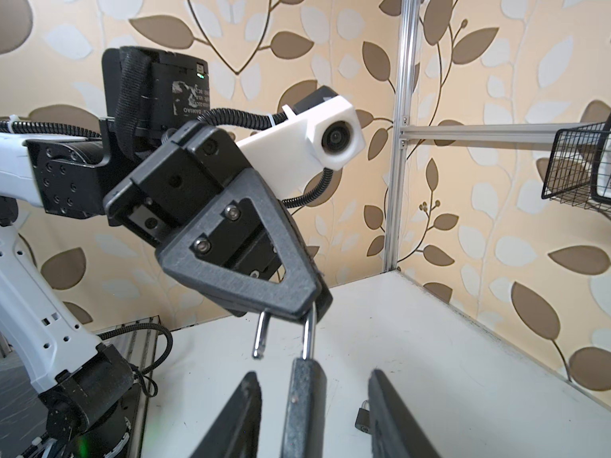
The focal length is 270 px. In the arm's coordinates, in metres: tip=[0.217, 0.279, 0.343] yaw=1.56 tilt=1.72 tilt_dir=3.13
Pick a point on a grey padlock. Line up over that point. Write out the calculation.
Grey padlock: pixel (303, 413)
Going straight down, the gripper lands at: (312, 385)
Error right in the picture ≈ -0.003 m
Error up in the picture ≈ -0.011 m
Picture right, in the arm's axes = (cos(yaw), sin(yaw)) = (cos(1.56), sin(1.56)) = (0.011, 1.000)
Picture up, in the arm's axes = (-sin(yaw), cos(yaw)) = (-1.000, 0.011)
Move = error right × picture right + error up × picture up = -0.003 × (0.011, 1.000) + (-0.011) × (-1.000, 0.011) = (0.011, -0.003) m
New position = tip + move = (0.217, 0.279) + (0.011, -0.003) = (0.228, 0.276) m
Distance to move = √(0.011² + (-0.003)²) = 0.011 m
Lined up to begin with (within 0.02 m)? 0.011 < 0.02, so yes
